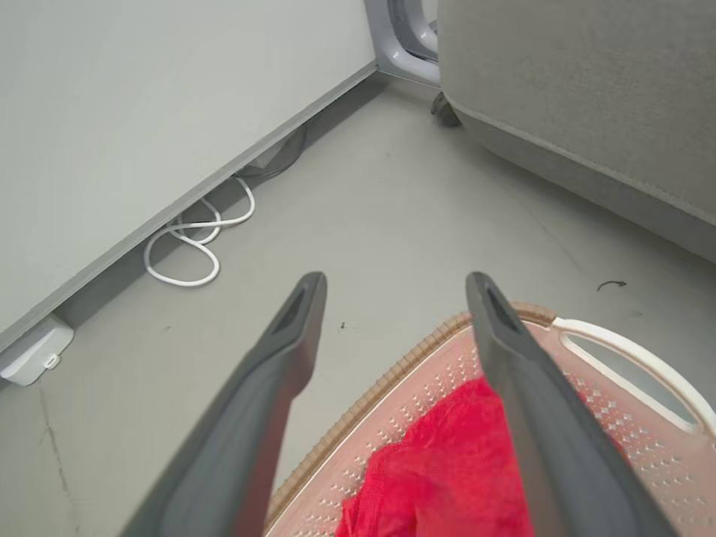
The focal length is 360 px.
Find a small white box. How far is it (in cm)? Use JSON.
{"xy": [31, 351], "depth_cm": 47.0}
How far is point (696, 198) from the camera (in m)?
0.313
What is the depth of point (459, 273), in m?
0.471
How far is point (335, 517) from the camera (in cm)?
29.7
